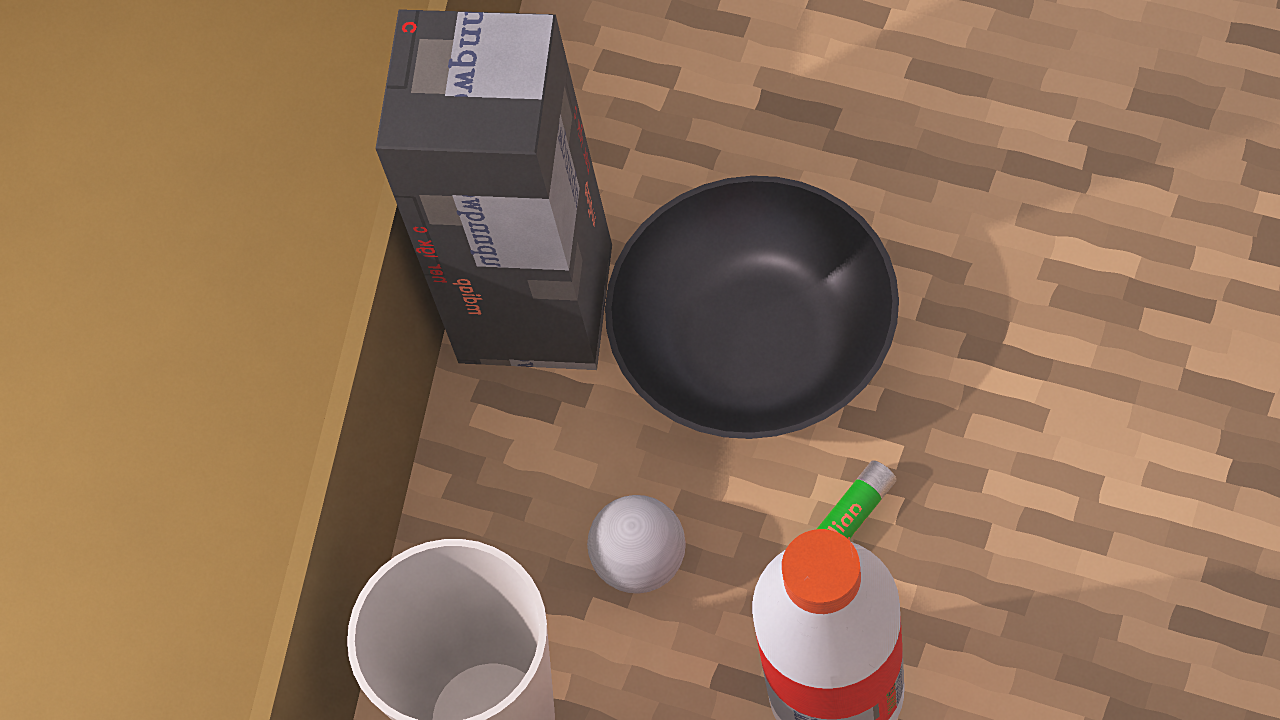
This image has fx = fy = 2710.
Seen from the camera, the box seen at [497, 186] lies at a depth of 43.0 in.
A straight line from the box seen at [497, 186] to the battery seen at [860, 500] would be 8.8 in long.
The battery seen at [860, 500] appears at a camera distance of 46.8 in.
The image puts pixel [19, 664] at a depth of 47.6 in.
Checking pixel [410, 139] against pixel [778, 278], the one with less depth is pixel [410, 139].
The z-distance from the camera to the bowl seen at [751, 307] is 49.0 in.
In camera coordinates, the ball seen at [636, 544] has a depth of 45.7 in.
